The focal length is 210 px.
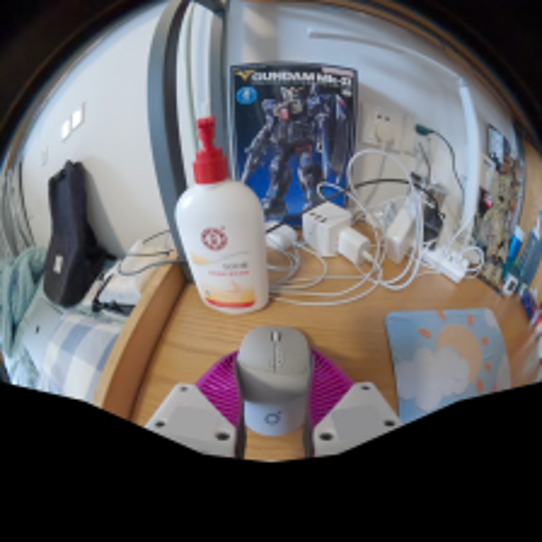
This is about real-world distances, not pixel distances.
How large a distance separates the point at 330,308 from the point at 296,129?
258 mm

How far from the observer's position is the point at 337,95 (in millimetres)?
215

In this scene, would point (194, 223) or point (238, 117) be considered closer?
point (194, 223)

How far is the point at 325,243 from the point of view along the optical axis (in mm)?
304

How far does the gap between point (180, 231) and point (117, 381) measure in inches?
6.39

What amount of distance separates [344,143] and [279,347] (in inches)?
11.73

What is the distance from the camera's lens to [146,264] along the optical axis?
14.36 inches

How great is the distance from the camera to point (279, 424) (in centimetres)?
12.7

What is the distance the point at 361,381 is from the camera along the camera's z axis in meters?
0.174

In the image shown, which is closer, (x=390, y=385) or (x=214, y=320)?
(x=390, y=385)

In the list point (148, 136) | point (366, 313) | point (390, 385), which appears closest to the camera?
point (390, 385)

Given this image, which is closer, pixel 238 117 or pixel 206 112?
pixel 238 117

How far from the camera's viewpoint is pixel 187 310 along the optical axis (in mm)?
252

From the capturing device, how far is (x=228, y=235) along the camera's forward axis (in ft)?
0.564

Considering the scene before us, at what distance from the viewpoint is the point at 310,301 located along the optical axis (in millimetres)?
257

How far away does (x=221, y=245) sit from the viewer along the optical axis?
7.00 inches

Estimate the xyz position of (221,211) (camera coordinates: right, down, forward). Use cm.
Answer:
(-3.9, -4.6, 15.8)

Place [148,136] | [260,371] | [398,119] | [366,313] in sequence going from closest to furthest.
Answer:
1. [260,371]
2. [366,313]
3. [398,119]
4. [148,136]

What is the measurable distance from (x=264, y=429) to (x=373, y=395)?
0.096 metres

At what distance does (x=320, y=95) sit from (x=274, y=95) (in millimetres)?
67

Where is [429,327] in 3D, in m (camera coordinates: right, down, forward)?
(0.203, 0.074, 0.207)

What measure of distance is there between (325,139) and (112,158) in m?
0.530

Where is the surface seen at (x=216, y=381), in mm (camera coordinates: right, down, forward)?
(-31, 62, 105)
